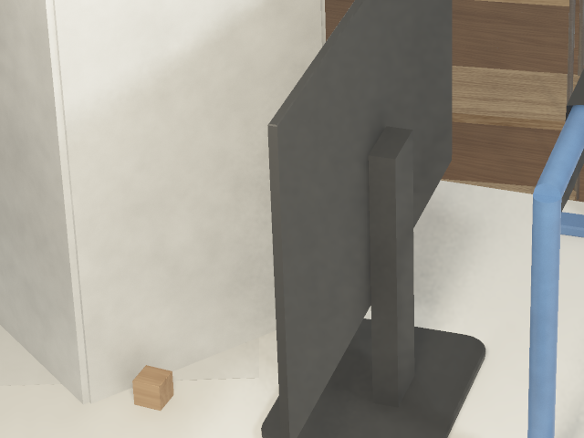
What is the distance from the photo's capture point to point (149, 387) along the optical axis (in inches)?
91.77

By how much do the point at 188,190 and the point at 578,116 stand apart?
1.249ft

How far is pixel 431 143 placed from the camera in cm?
240.2

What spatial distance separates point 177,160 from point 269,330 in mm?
246

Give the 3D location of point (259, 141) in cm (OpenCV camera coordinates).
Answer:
(-3.1, -7.3, 233.2)

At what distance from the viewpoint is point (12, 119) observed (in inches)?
89.69

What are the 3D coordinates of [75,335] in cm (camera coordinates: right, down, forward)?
(-20.4, 10.9, 231.5)

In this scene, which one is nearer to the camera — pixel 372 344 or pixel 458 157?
pixel 372 344

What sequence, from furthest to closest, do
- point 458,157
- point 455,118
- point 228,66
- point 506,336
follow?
point 458,157
point 455,118
point 506,336
point 228,66

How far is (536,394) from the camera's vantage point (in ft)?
7.149

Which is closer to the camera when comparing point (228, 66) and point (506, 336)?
point (228, 66)

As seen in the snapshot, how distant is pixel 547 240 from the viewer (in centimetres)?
209.3

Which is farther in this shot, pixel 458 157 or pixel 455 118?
pixel 458 157

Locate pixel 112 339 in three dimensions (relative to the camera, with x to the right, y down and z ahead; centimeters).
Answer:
(-17.0, 11.5, 233.4)

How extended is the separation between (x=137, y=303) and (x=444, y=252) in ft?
1.272

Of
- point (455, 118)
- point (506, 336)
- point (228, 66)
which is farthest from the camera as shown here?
point (455, 118)

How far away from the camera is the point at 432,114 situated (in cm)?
239.3

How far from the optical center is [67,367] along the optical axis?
7.730ft

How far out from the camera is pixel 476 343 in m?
2.403

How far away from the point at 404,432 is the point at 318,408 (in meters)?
0.091

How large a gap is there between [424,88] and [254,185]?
18.8 centimetres

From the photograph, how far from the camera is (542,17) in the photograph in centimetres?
498.6

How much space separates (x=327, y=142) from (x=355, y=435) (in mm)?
346
